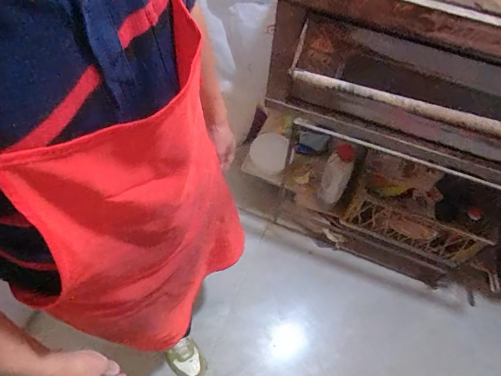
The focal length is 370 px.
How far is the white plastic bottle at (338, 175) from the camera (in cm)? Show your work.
Edges: (350, 143), (324, 204)
True size: about 24.4 cm
Size in the image = sqrt((350 - 324)^2 + (204 - 143)^2) = 66 px
Distance = focal length * true size / size in the image = 370 * 24.4 / 66 = 136.8 cm
